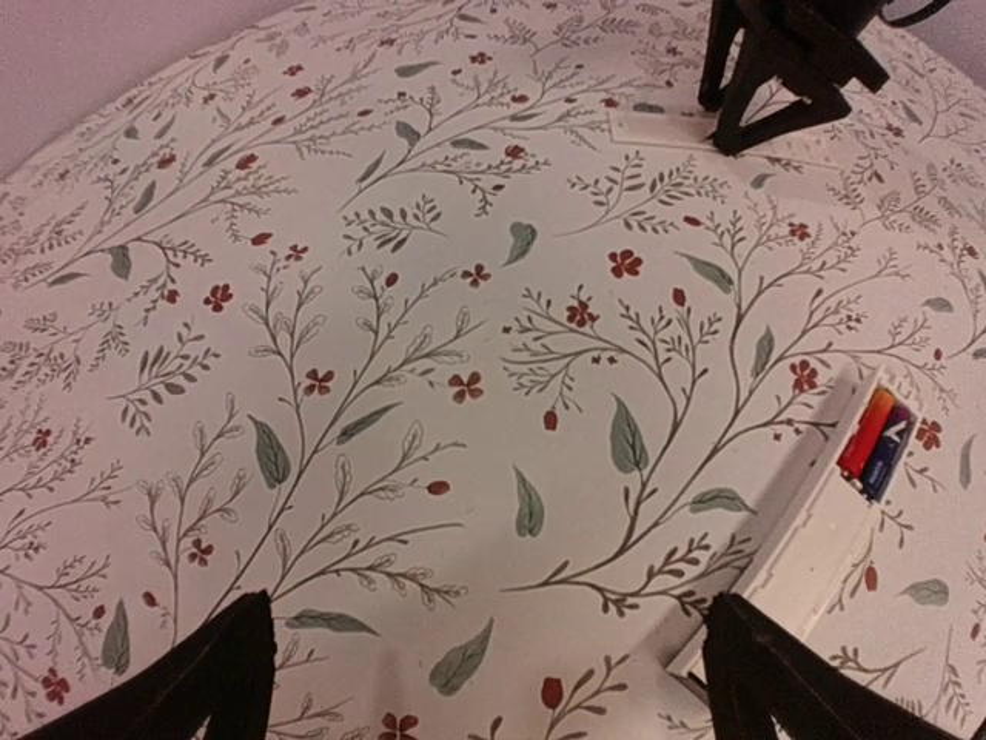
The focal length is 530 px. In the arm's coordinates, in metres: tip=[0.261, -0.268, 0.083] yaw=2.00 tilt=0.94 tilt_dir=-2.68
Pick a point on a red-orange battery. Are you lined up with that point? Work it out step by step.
Red-orange battery: pixel (854, 458)
Spot straight below the gripper: (500, 625)
Error right in the image ≈ 0.133 m
Error up in the image ≈ 0.045 m
Image right, in the arm's axes = (cos(yaw), sin(yaw)) = (cos(2.00), sin(2.00)) = (-0.416, 0.909)
Image up, in the arm's axes = (-sin(yaw), cos(yaw)) = (-0.909, -0.416)
Move = error right × image right + error up × image up = 0.133 × (-0.416, 0.909) + 0.045 × (-0.909, -0.416) = (-0.096, 0.102) m
Target = tip + move = (0.261, -0.268) + (-0.096, 0.102) = (0.165, -0.166) m
Distance to move = √((-0.096)² + 0.102²) = 0.140 m
Lined up (within 0.02 m)? 0.140 ≥ 0.02, so no
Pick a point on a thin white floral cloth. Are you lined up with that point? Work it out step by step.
Thin white floral cloth: pixel (439, 366)
Spot straight below the gripper: (500, 625)
Error right in the image ≈ -0.024 m
Error up in the image ≈ 0.100 m
Image right, in the arm's axes = (cos(yaw), sin(yaw)) = (cos(2.00), sin(2.00)) = (-0.416, 0.909)
Image up, in the arm's axes = (-sin(yaw), cos(yaw)) = (-0.909, -0.416)
Move = error right × image right + error up × image up = -0.024 × (-0.416, 0.909) + 0.100 × (-0.909, -0.416) = (-0.081, -0.063) m
Target = tip + move = (0.261, -0.268) + (-0.081, -0.063) = (0.180, -0.331) m
Distance to move = √((-0.081)² + (-0.063)²) = 0.103 m
Lined up (within 0.02 m)? 0.103 ≥ 0.02, so no
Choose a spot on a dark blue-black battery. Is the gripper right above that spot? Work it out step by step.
Dark blue-black battery: pixel (888, 450)
Spot straight below the gripper: (500, 625)
Error right in the image ≈ 0.150 m
Error up in the image ≈ 0.046 m
Image right, in the arm's axes = (cos(yaw), sin(yaw)) = (cos(2.00), sin(2.00)) = (-0.416, 0.909)
Image up, in the arm's axes = (-sin(yaw), cos(yaw)) = (-0.909, -0.416)
Move = error right × image right + error up × image up = 0.150 × (-0.416, 0.909) + 0.046 × (-0.909, -0.416) = (-0.104, 0.117) m
Target = tip + move = (0.261, -0.268) + (-0.104, 0.117) = (0.157, -0.151) m
Distance to move = √((-0.104)² + 0.117²) = 0.157 m
Lined up (within 0.02 m)? 0.157 ≥ 0.02, so no
